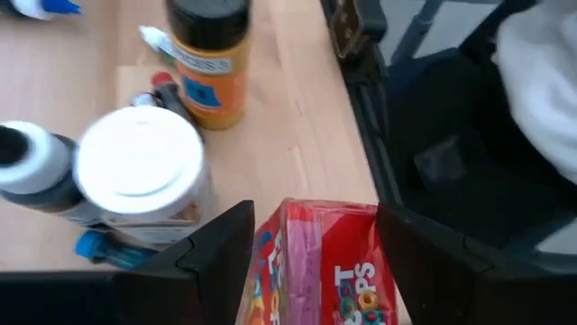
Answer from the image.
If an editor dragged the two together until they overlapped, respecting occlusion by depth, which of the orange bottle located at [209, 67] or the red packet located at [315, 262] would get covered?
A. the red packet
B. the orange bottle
B
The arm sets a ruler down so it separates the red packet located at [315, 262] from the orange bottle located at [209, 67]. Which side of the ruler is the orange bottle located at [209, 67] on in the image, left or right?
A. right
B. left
B
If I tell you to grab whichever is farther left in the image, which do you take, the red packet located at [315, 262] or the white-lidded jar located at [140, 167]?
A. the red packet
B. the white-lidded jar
B
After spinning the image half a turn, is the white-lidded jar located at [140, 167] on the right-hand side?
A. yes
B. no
A
